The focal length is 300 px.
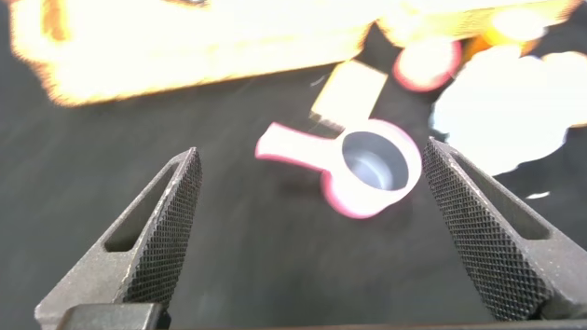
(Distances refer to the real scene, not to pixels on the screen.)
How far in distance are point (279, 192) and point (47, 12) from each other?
34.0 cm

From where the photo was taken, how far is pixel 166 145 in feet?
1.066

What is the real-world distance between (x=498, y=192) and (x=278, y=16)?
435mm

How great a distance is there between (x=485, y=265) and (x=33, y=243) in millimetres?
332

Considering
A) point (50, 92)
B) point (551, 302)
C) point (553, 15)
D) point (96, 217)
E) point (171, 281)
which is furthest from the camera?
point (553, 15)

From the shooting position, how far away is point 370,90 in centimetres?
39.5

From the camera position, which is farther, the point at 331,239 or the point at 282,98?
the point at 282,98

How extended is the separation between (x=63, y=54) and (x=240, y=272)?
26.7cm

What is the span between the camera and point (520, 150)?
337mm

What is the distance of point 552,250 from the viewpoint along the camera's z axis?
7.4cm

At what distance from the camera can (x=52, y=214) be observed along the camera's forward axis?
270 millimetres

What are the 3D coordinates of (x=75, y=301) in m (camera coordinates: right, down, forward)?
(-0.047, 0.029, 0.063)

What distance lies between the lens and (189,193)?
0.108 meters

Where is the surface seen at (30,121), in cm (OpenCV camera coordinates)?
(-28.0, -4.6, 31.2)

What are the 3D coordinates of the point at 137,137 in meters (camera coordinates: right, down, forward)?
(-0.171, -0.030, 0.324)

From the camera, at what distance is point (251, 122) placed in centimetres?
35.9

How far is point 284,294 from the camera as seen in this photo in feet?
0.897

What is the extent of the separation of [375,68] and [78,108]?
1.272 feet

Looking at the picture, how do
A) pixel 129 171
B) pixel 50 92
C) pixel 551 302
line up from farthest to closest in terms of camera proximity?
pixel 50 92 > pixel 129 171 > pixel 551 302

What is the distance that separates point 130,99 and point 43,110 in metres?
0.089

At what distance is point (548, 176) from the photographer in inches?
15.92

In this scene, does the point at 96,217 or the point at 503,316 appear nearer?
the point at 503,316
